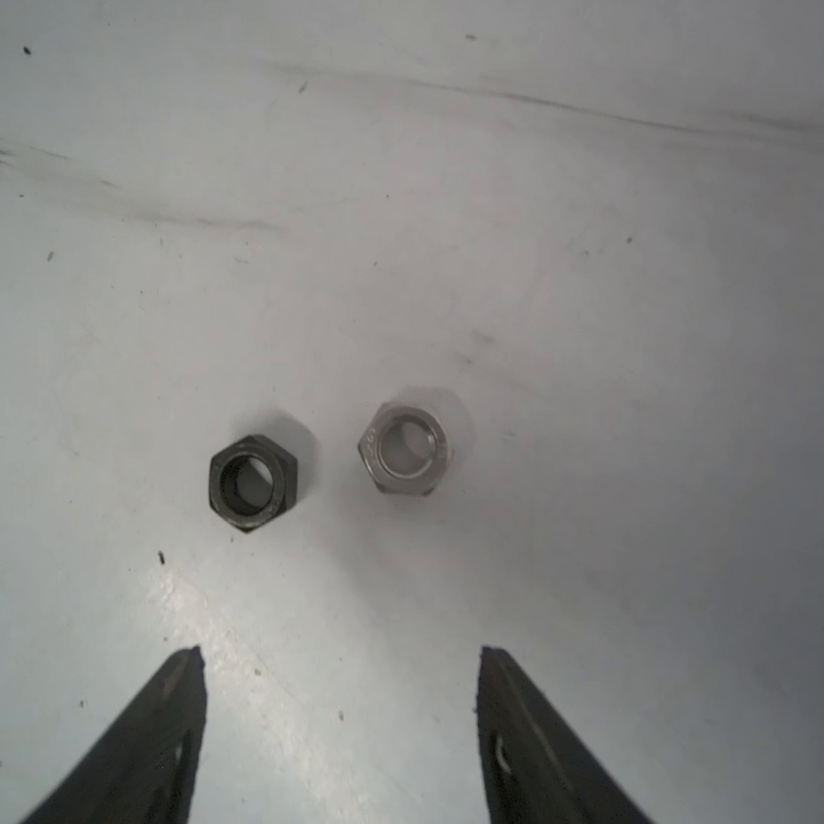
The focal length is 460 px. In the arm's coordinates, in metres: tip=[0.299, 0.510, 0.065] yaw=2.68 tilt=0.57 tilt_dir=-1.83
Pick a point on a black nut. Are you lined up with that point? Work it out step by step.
Black nut: at (258, 448)
Spot straight below the gripper: (366, 611)
Gap right in the image ≈ -0.030 m
Gap up in the image ≈ 0.044 m
Image right, in the arm's axes = (cos(yaw), sin(yaw)) = (cos(2.68), sin(2.68)) = (-0.895, 0.445)
Image up, in the arm's axes = (-sin(yaw), cos(yaw)) = (-0.445, -0.895)
Move = gap right × image right + gap up × image up = -0.030 × (-0.895, 0.445) + 0.044 × (-0.445, -0.895) = (0.007, -0.053) m
Target = tip + move = (0.299, 0.510) + (0.007, -0.053) = (0.306, 0.457) m
Length of the move = √(0.007² + (-0.053)²) = 0.053 m
Lined up (within 0.02 m)? 0.053 ≥ 0.02, so no
